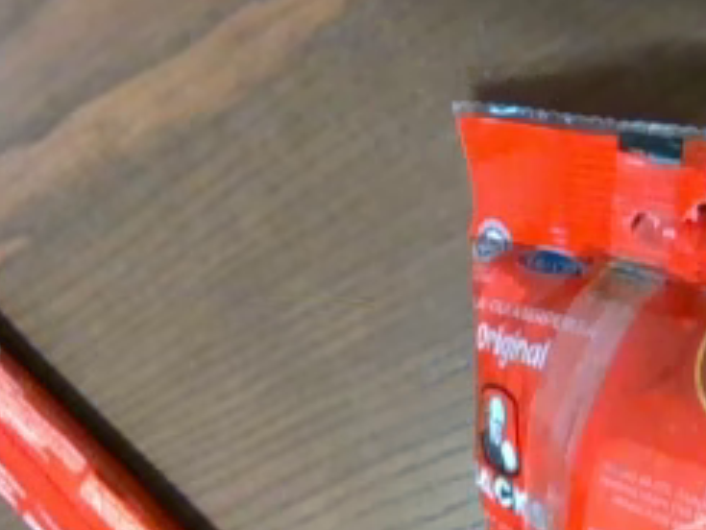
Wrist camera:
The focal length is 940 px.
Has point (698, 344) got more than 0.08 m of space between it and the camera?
Yes
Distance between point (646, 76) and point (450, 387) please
0.079 m
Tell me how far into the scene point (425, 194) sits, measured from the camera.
0.202 m
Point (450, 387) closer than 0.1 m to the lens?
No
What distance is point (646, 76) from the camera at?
0.175 m
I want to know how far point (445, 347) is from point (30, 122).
0.121 m
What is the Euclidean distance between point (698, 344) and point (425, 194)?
0.086 m
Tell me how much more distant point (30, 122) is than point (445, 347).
0.046 m
